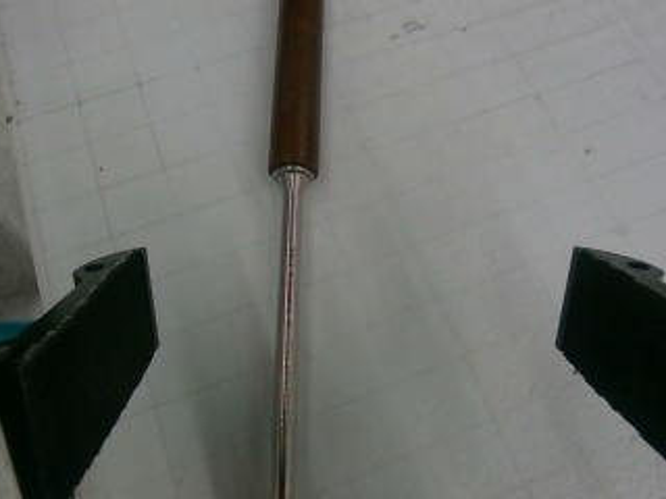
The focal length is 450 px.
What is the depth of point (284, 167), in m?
0.152
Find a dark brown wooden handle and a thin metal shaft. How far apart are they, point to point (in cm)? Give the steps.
Dark brown wooden handle: pixel (294, 148), depth ≈ 15.2 cm
Thin metal shaft: pixel (294, 177), depth ≈ 15.4 cm
Gap across the image ≈ 0.9 cm
Depth gap = 15.4 - 15.2 = 0.2 cm
Total distance = sqrt(gap across the image^2 + depth gap^2) = sqrt(0.9^2 + 0.2^2) = 0.9 cm
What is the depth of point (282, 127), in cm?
15.5
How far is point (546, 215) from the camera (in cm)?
15.7
